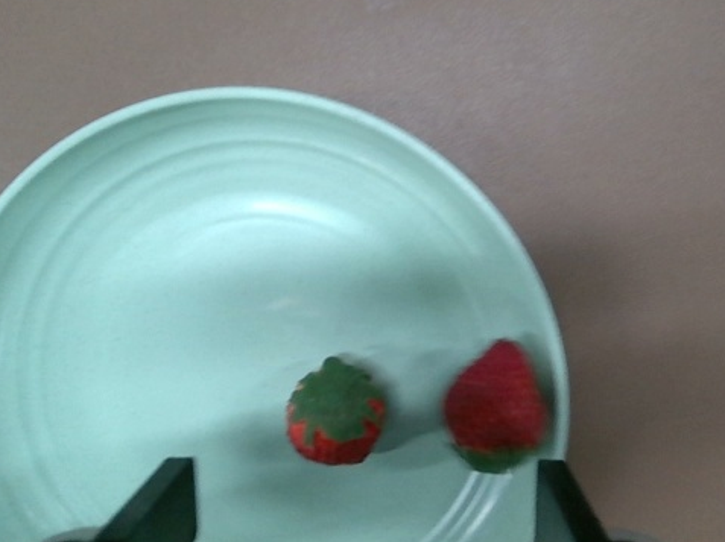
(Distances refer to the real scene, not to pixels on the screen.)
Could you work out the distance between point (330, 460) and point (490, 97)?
Close to 12.6 cm.

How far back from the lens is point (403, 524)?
Maybe 20.5 cm.

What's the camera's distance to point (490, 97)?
Maybe 18.9 cm.

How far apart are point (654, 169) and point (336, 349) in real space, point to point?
Just about 12.2 cm.

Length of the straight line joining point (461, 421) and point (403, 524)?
It comes to 5.4 cm.

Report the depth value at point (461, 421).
Looks like 17.5 cm.

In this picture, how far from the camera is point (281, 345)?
Close to 20.3 cm.

